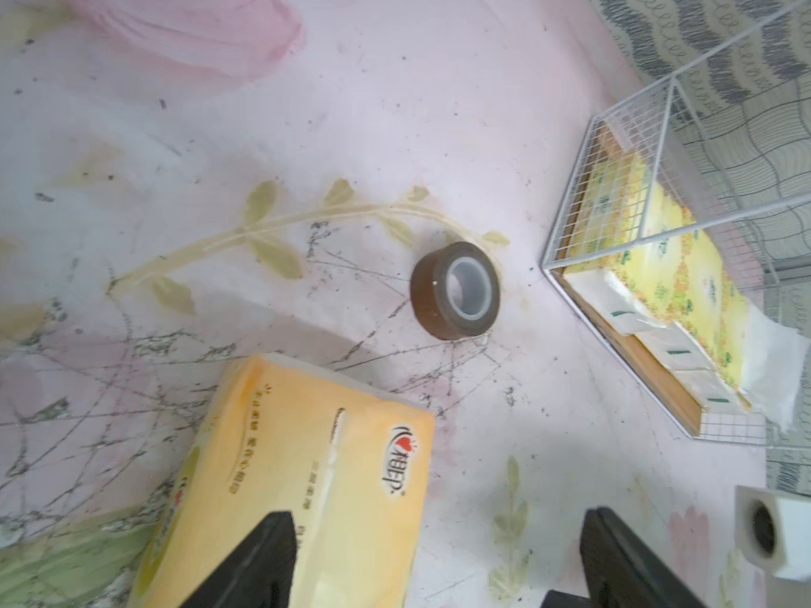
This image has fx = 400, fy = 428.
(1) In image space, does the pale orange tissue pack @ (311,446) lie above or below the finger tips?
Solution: above
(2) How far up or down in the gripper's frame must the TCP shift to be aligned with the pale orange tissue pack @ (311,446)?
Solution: down: 3.0 centimeters
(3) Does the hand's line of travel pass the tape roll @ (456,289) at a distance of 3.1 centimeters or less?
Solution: yes
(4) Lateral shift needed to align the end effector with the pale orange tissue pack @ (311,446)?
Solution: left: 5.1 centimeters
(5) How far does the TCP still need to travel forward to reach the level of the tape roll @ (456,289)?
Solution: 16.1 centimeters
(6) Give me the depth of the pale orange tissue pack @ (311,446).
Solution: 15.9 centimeters
